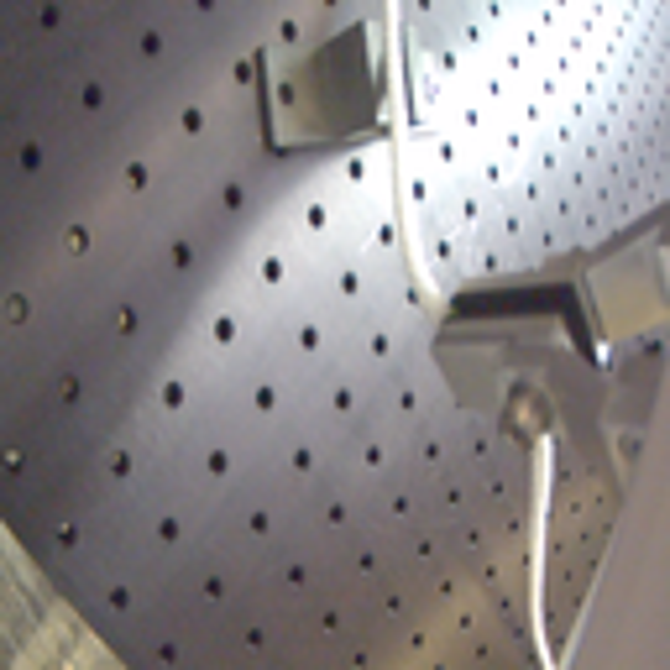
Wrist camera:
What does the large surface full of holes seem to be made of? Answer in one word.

Metal

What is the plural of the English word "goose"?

Geese

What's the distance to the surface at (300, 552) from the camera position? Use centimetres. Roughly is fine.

21

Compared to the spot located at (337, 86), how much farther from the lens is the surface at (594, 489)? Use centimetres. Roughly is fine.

15

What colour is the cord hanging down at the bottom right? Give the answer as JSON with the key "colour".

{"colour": "white"}

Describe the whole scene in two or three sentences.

A shiny grey panel covered in rows of small round holes fills most of the view, with a bright patch of light at the upper right. Blocky fittings sit against it, and pale cord runs down from the top and again below the fitting on the right. The image is somewhat blurry, and a rough, streaky surface shows in the bottom left corner.

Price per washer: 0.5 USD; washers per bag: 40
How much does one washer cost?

One washer costs 0.5 USD.

